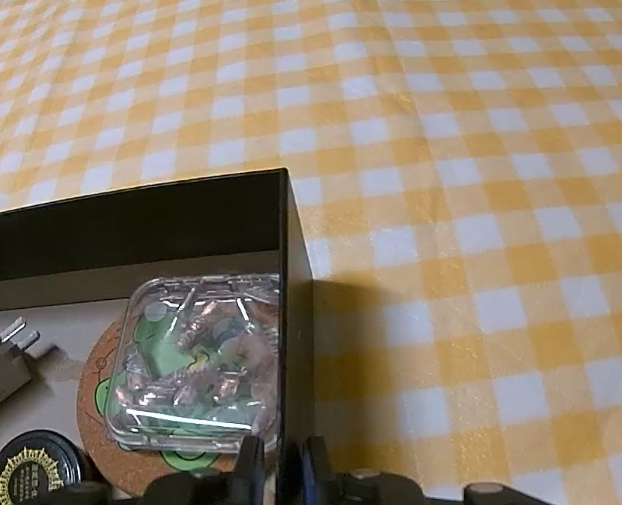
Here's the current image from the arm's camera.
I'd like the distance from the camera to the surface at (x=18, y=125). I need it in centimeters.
36.9
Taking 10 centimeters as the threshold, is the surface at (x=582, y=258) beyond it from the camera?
yes
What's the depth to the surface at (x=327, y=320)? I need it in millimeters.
233
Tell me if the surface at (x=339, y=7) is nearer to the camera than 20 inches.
yes
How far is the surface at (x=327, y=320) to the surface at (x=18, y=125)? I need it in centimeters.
29.0
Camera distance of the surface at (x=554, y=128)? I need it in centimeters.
28.4
